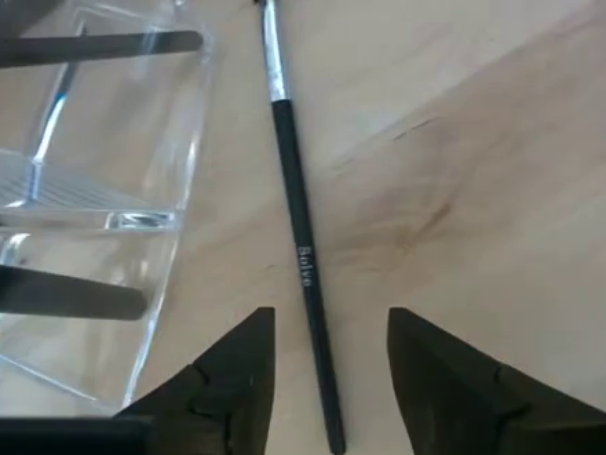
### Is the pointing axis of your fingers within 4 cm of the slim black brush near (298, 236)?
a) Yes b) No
a

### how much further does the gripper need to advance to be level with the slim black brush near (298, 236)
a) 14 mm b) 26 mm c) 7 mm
b

